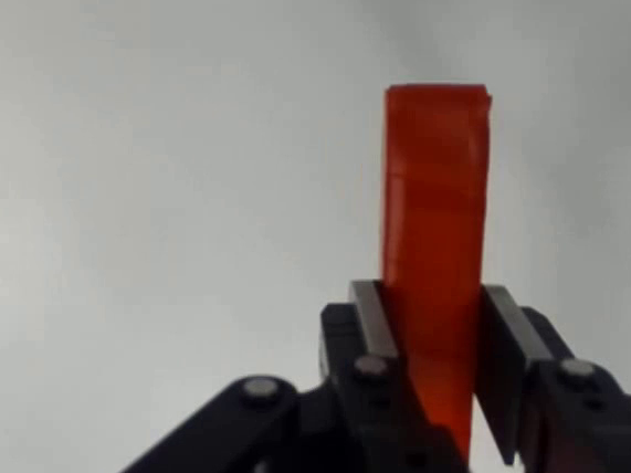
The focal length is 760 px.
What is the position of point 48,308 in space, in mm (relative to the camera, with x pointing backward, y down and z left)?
(-260, 25, 94)

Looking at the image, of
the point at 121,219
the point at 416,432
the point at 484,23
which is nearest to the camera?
the point at 416,432

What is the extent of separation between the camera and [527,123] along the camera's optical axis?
0.778ft

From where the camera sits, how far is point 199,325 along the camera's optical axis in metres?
0.26

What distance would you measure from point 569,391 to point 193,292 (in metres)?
0.16

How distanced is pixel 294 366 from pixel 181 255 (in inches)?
2.18

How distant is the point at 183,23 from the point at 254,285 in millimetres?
88

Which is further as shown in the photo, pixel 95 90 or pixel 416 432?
pixel 95 90

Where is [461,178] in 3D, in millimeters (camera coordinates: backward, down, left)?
(-153, -12, -29)

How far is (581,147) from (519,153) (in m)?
0.02

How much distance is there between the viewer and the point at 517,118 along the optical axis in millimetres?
237

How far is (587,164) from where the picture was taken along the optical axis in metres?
0.24

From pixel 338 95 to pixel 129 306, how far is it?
0.333 ft

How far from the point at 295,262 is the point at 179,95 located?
0.07m

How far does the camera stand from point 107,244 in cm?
25.3

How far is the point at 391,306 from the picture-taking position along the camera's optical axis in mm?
160

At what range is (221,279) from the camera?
0.838ft

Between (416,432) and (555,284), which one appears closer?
(416,432)

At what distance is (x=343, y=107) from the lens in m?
0.24

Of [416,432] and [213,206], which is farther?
[213,206]

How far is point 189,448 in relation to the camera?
10.8cm

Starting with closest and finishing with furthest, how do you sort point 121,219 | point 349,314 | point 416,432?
point 416,432 < point 349,314 < point 121,219

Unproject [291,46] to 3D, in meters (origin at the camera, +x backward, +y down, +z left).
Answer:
(-0.232, -0.058, 0.008)
